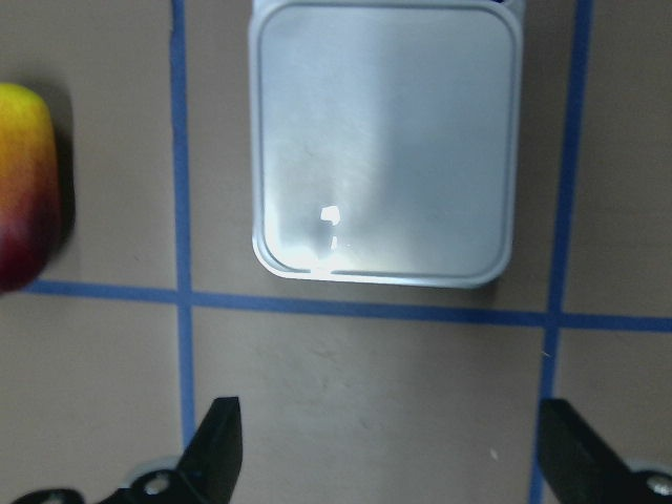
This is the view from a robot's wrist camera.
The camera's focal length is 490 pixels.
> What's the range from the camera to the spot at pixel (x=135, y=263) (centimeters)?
31.5 cm or so.
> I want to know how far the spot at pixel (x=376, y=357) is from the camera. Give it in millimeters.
319 mm.
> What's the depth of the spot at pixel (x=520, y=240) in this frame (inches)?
11.9 in, roughly.
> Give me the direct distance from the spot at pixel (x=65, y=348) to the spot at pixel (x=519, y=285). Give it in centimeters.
I get 30.1 cm.
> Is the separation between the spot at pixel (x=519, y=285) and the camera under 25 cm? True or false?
False.
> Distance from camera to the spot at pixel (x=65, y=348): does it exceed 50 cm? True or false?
False.
